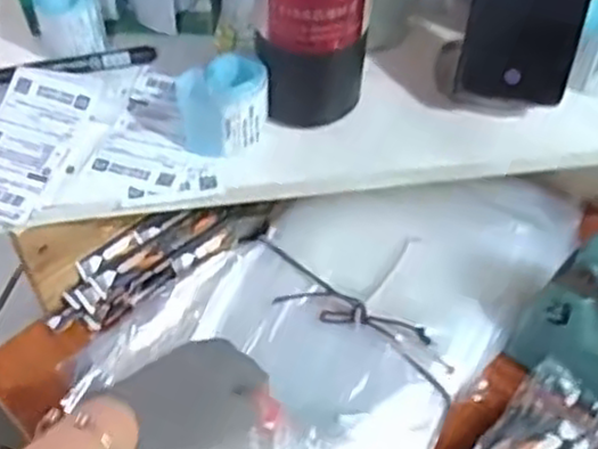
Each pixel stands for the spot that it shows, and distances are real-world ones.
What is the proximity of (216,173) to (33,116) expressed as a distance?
15.4cm

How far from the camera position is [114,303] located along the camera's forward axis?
2.022 feet

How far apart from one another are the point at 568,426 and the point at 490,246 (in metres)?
0.168

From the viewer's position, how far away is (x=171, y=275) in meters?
0.626

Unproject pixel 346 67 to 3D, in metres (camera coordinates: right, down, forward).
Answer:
(0.034, -0.117, 0.585)

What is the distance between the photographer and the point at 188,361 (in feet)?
1.574

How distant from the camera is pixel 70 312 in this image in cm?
62.3

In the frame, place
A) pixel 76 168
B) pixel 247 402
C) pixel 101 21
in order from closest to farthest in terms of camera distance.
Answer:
1. pixel 247 402
2. pixel 76 168
3. pixel 101 21

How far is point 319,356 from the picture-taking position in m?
0.564

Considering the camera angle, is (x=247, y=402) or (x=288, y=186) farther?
(x=288, y=186)

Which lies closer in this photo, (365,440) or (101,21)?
(365,440)

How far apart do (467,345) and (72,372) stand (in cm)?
30.5

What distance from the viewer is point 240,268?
615 millimetres

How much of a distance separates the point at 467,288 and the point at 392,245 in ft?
0.220

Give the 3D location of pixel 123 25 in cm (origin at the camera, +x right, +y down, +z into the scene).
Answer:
(-15.9, -17.8, 68.0)

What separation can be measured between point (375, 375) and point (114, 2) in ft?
1.242

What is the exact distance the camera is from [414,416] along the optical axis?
0.554 metres

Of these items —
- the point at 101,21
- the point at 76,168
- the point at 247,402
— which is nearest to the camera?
the point at 247,402

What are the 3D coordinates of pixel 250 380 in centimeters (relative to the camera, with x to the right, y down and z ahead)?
(-3.3, 10.3, 50.1)

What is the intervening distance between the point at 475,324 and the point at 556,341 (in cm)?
5.9

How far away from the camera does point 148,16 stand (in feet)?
2.140

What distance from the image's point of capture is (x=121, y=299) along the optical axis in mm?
616
